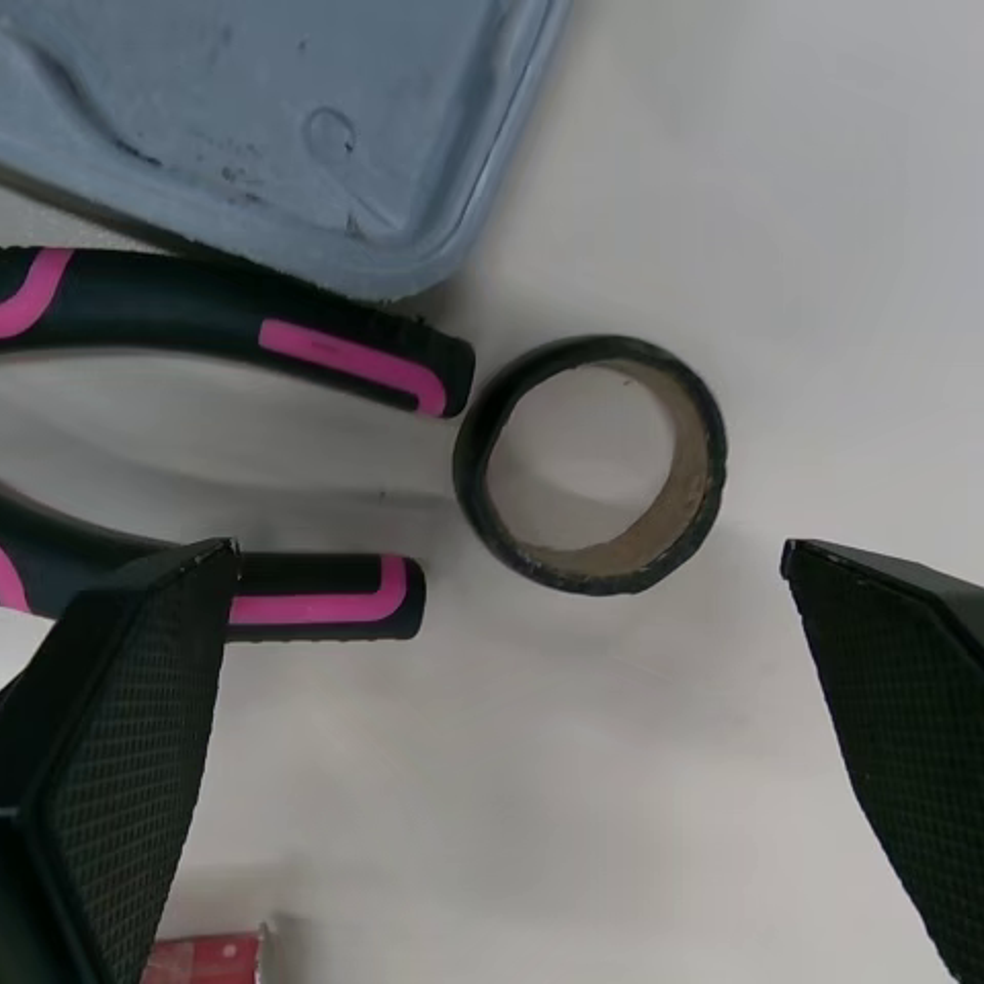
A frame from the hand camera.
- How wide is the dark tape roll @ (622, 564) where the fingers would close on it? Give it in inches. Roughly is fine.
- around 2 in
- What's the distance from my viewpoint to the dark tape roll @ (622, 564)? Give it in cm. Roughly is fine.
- around 13 cm
